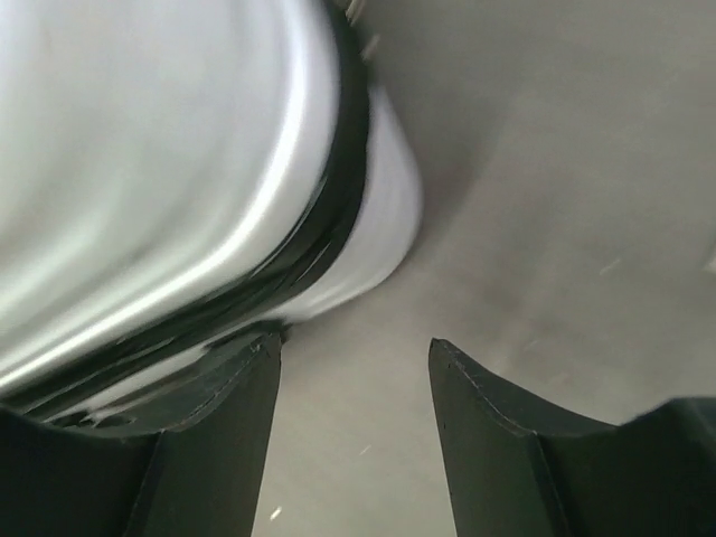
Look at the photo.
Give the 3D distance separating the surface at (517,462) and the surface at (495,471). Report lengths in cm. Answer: roughly 1.3 centimeters
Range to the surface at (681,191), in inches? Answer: The camera is 8.2 inches from the surface at (681,191).
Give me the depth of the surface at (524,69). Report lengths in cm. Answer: It's roughly 24.2 centimeters from the lens.
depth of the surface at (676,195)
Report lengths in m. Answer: Maybe 0.210 meters.
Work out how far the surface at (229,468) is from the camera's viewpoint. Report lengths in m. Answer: I'd say 0.093 meters.
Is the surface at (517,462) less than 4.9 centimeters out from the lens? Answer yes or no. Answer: no
